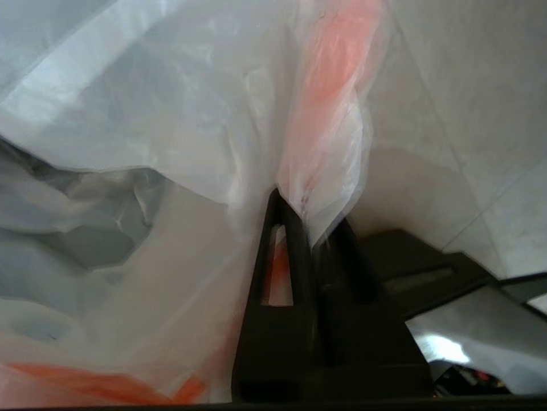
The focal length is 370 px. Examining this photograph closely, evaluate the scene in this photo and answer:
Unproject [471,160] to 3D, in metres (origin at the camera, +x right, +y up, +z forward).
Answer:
(0.326, 0.075, 0.613)

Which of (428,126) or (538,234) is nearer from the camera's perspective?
(428,126)

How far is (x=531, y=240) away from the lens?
756mm

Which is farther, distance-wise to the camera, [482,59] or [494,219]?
[494,219]

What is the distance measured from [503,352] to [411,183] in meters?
0.275

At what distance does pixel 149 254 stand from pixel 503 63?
0.585 metres

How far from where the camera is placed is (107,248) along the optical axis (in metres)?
0.460

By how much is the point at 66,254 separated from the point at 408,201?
0.498 metres

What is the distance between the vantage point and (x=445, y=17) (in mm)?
499

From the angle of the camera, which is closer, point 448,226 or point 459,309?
point 459,309

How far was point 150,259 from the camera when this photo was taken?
47.1 centimetres

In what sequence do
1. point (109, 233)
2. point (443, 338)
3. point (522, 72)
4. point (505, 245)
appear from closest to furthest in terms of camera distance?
point (443, 338)
point (109, 233)
point (522, 72)
point (505, 245)

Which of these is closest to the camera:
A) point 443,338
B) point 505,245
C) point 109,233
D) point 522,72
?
point 443,338

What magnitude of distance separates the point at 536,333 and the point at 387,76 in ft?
1.188

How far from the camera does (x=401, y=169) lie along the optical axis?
0.570 meters

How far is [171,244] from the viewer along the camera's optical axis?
1.554ft

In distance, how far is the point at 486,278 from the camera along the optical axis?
1.258 ft

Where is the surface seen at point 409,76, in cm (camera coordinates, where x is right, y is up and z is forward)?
(18.8, 17.7, 51.4)

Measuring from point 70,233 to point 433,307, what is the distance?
406 millimetres

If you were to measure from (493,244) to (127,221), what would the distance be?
0.663 metres

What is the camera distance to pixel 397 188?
58.2 centimetres

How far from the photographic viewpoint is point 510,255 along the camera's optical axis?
0.753m

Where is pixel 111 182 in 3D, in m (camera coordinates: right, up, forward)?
(-0.190, 0.027, 0.430)
